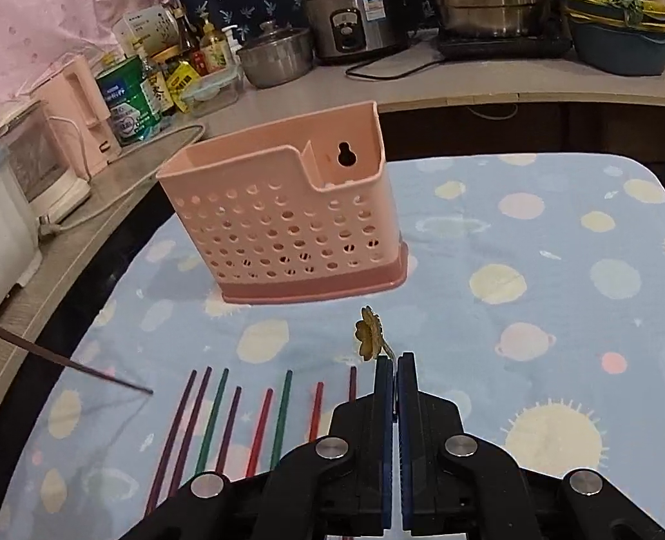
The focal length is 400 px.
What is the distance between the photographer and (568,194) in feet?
1.192

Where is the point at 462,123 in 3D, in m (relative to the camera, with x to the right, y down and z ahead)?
(0.233, -0.271, 0.670)

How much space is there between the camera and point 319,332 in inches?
12.87

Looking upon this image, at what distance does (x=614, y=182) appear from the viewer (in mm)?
359

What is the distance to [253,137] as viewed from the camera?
33.4 cm

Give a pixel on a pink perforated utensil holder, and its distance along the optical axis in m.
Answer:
(284, 218), 0.309 m

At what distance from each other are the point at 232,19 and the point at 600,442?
1.426 meters

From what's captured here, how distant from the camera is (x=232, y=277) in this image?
37.1cm

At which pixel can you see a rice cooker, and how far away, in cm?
(355,8), 76.1 cm

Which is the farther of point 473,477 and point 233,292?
point 233,292

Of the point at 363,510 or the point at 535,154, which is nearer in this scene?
the point at 363,510

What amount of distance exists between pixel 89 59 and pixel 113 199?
1.981ft

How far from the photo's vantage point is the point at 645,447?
0.557 ft

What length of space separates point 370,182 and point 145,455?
288 millimetres

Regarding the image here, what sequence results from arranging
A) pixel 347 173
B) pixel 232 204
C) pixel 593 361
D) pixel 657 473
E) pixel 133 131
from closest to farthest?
pixel 657 473, pixel 593 361, pixel 232 204, pixel 347 173, pixel 133 131

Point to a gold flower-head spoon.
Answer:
(369, 334)

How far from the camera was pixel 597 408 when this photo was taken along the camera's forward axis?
7.99 inches

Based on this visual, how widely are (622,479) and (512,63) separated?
74.6cm

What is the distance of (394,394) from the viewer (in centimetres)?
10.2

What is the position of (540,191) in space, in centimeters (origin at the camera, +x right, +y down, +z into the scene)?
(22.2, -8.6, 38.2)

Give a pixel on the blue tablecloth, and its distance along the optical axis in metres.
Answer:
(555, 289), 0.284 metres
